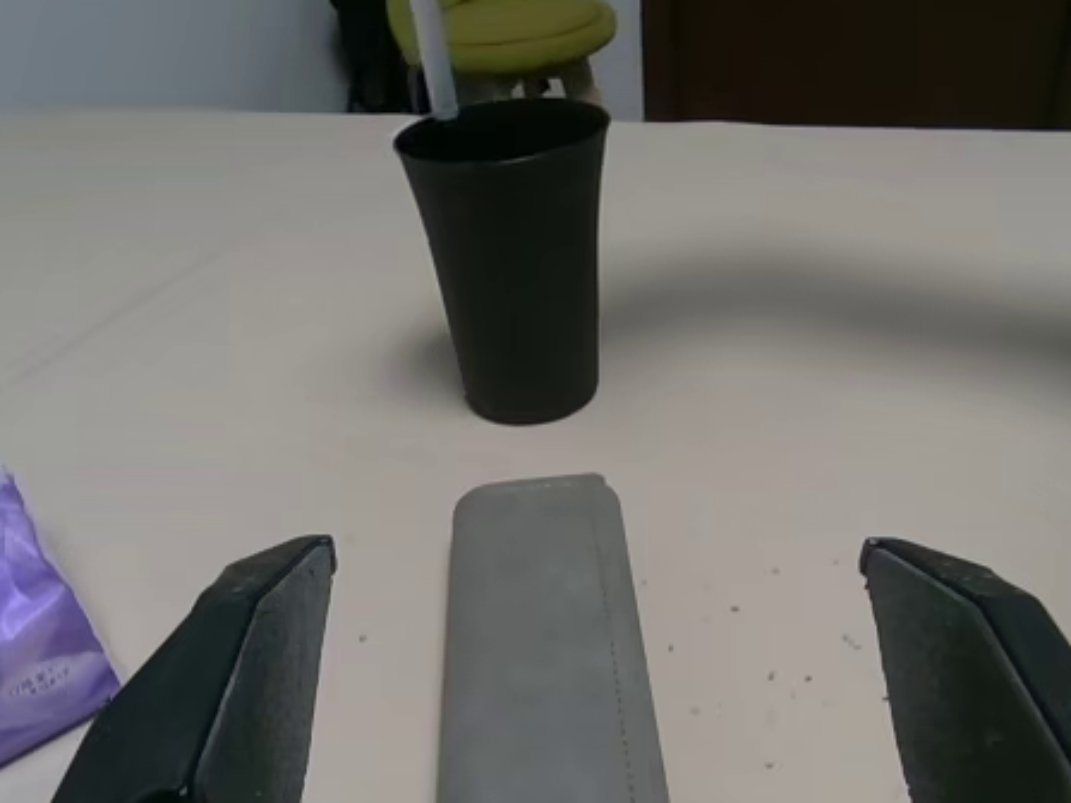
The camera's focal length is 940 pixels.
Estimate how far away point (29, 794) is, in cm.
27.7
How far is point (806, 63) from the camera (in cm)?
218.3
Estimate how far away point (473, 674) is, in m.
0.258
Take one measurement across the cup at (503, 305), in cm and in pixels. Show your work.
Actual span ≈ 13.1 cm
Endpoints: (503, 101), (503, 423)
Span in the image = 423 - 101 = 322 px
